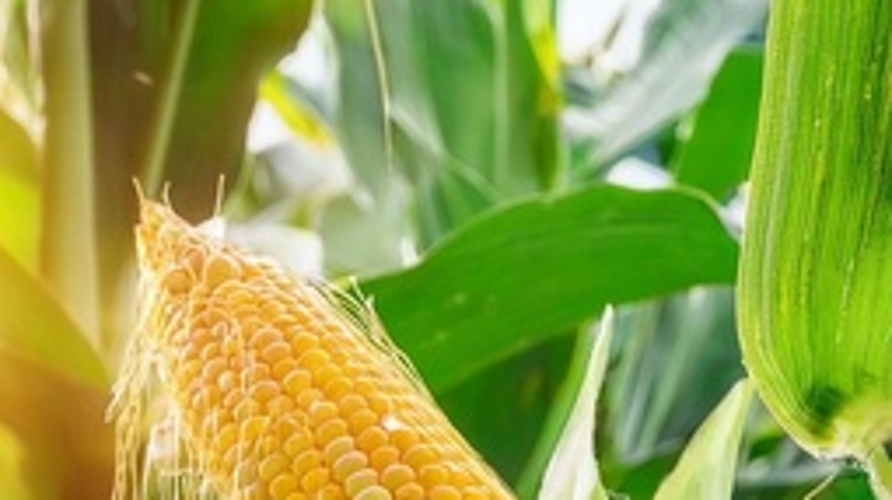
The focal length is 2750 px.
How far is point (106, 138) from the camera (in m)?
0.980
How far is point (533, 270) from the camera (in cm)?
91.9
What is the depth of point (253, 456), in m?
0.713
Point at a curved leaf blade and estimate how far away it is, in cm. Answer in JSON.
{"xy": [547, 274], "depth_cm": 92.1}
